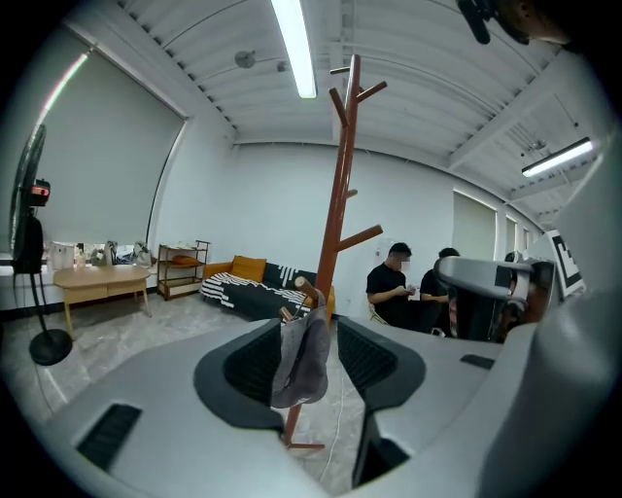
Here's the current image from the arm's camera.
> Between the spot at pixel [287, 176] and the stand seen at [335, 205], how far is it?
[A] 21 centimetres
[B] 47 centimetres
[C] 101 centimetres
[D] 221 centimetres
D
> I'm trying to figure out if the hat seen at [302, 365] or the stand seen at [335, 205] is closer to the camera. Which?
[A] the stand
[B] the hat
B
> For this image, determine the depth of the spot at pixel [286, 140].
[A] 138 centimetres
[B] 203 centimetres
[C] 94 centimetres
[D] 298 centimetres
B
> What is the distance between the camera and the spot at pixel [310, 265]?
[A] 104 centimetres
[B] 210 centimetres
B
